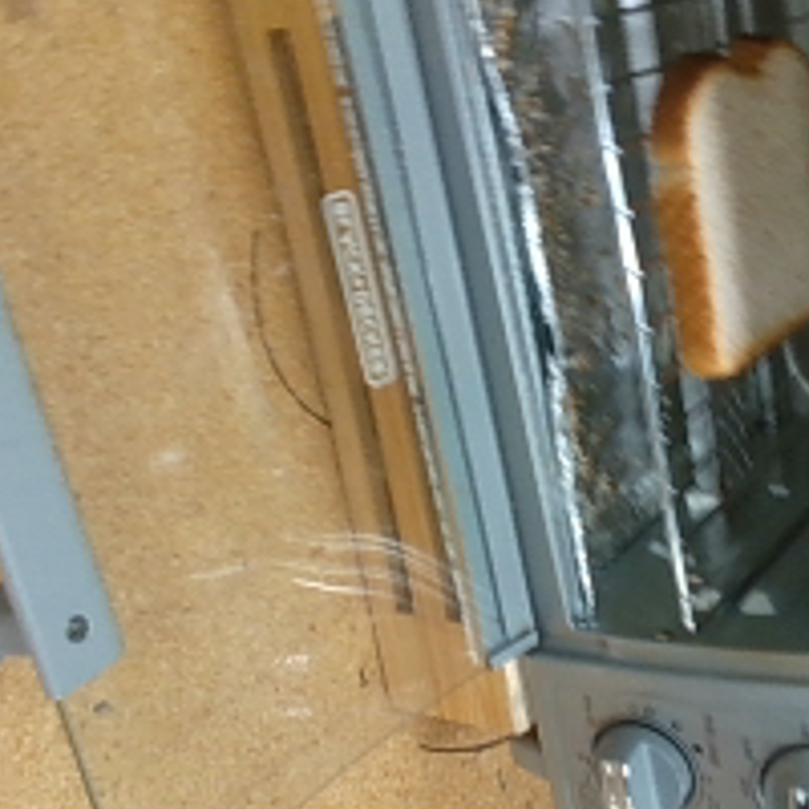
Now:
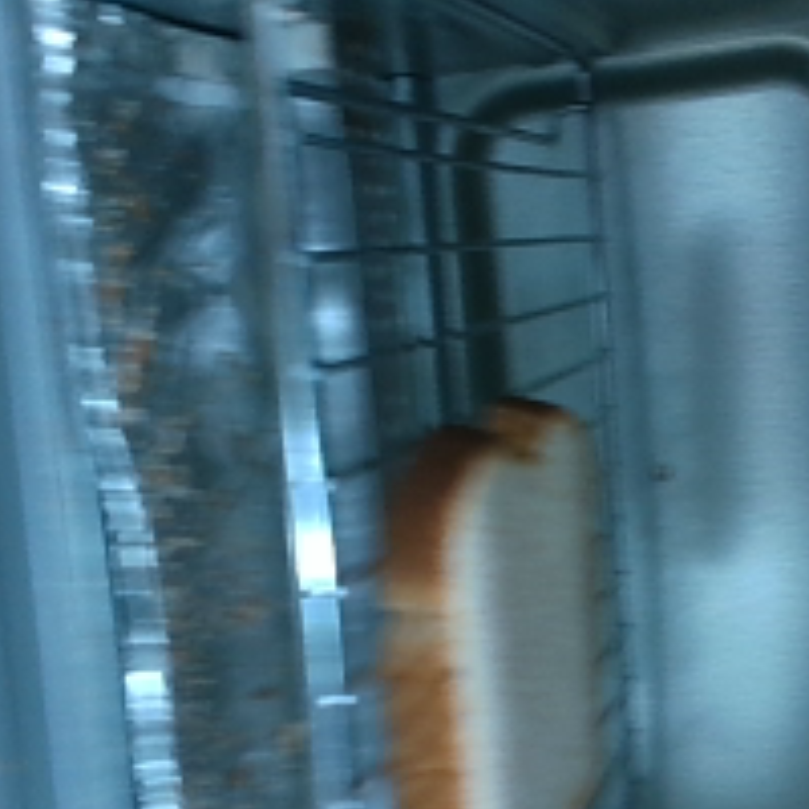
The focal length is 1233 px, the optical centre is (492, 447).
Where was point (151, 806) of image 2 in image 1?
[539, 288]
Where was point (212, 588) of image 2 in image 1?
[562, 182]
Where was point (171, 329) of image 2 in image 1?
[525, 8]
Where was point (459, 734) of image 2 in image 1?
[699, 235]
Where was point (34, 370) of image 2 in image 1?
[452, 36]
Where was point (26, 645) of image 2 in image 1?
[459, 196]
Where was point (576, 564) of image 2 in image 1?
[802, 149]
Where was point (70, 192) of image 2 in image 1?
out of view
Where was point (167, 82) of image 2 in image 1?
out of view
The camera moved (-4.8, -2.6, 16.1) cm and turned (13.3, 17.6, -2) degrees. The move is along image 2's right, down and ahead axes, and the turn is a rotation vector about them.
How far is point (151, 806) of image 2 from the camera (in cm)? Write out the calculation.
Same point in image 1: (539, 288)
Lens distortion: small
Corrected for the turn = (539, 288) rotated by (-13.3, -17.6, 2) degrees = (151, 572)
Disparity in y = 572 - 806 = -234 px
Pixels from centre = 572 - 447 = 125 px
Depth = (focal length * move down - pixels from centre * move ahead) / disparity = (1233 * (-2.6) - 125 * 16.1) / (-234) = (-3205.8 - 2012.5) / (-234) = -5218.3 / (-234) = 22.3 cm
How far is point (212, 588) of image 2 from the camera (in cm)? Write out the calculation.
Same point in image 1: (562, 182)
Lens distortion: small
Corrected for the turn = (562, 182) rotated by (-13.3, -17.6, 2) degrees = (182, 467)
Disparity in y = 467 - 588 = -121 px
Pixels from centre = 467 - 447 = 20 px
Depth = (focal length * move down - pixels from centre * move ahead) / disparity = (1233 * (-2.6) - 20 * 16.1) / (-121) = (-3205.8 - 322) / (-121) = -3527.8 / (-121) = 29.2 cm
